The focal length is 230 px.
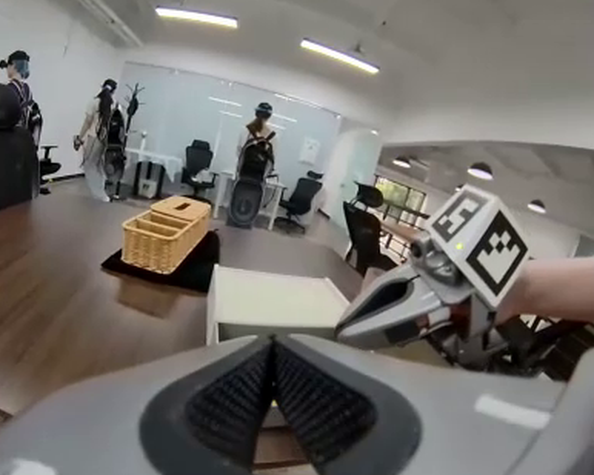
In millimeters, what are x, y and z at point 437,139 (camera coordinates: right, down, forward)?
(2160, -1443, 3132)

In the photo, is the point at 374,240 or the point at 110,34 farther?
the point at 110,34

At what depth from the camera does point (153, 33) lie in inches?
106.58

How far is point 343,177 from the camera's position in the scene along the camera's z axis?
4307mm

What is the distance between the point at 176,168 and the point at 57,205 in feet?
10.209

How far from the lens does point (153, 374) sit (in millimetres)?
61

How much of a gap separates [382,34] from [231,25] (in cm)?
230.6

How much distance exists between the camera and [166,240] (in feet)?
1.375

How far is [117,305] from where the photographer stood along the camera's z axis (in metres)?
0.316

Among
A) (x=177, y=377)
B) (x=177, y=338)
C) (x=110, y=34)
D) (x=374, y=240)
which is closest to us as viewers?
(x=177, y=377)

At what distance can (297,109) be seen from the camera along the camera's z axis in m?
3.722

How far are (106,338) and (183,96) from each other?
4.228 metres

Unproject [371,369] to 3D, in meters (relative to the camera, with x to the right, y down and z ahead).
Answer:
(0.025, 0.044, 0.072)

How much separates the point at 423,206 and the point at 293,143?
103.80 inches

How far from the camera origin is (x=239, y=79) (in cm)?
333.8

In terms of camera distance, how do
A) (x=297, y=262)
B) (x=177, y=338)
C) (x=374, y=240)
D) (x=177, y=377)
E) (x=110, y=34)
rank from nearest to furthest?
1. (x=177, y=377)
2. (x=177, y=338)
3. (x=297, y=262)
4. (x=374, y=240)
5. (x=110, y=34)

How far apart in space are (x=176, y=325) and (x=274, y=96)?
4128 mm

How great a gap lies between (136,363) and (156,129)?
4.201 meters

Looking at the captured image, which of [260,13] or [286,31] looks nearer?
[260,13]

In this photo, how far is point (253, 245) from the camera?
778 mm

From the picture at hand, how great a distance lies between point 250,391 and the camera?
8.4cm

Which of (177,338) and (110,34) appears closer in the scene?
(177,338)

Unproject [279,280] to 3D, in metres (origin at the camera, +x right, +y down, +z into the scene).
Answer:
(-0.033, 0.083, 0.443)
